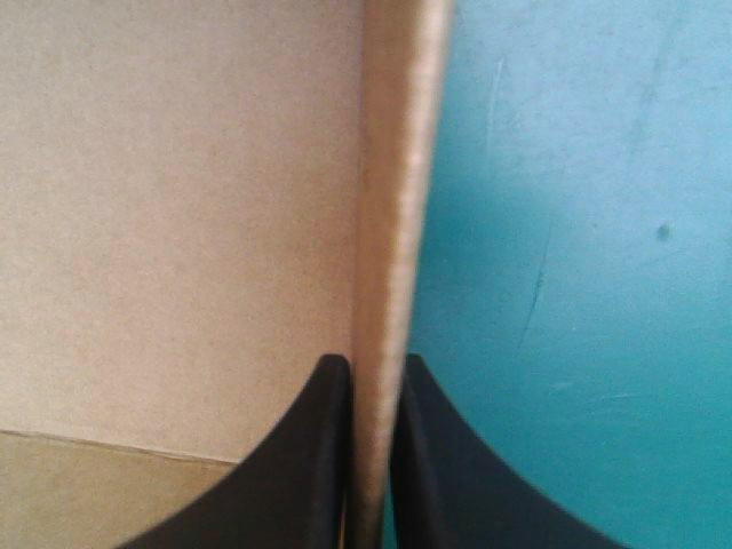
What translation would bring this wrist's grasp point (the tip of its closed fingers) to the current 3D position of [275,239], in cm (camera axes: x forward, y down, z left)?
(5.0, -3.5, 2.9)

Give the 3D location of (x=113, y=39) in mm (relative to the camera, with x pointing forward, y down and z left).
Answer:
(161, -59, 71)

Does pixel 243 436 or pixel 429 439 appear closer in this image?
pixel 429 439

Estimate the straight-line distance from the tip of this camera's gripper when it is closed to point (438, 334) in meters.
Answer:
0.062

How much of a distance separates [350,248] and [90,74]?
0.296 feet

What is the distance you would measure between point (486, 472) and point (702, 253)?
124mm

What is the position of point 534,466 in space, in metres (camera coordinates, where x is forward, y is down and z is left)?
(0.191, 0.073, -0.057)

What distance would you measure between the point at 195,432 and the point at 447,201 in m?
0.117

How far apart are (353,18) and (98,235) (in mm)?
102

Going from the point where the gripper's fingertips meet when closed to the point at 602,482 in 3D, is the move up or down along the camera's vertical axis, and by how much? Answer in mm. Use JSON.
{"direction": "down", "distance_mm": 46}

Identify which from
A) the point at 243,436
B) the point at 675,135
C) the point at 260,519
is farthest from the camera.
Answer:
the point at 243,436

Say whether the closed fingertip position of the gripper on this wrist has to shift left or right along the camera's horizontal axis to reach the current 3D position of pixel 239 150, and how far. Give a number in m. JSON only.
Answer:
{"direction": "left", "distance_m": 0.038}

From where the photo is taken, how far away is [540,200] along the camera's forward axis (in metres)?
0.165

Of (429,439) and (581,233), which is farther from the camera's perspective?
(581,233)

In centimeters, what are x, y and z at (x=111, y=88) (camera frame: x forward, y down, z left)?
(16.5, -4.6, 7.3)

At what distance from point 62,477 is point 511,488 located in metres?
0.179

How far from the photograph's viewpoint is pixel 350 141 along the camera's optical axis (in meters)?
0.161

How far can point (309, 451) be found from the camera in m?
0.081

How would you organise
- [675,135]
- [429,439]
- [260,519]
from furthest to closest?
[675,135] > [429,439] > [260,519]

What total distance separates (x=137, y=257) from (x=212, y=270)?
2.4 centimetres

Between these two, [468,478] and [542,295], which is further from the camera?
[542,295]

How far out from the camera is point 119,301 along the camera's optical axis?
184mm

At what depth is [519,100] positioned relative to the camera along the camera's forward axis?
0.518ft

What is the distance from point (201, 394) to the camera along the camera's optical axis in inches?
7.52

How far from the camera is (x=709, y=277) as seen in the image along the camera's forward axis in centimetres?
16.7

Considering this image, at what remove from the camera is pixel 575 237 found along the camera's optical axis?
16.7 cm

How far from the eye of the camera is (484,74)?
0.514ft
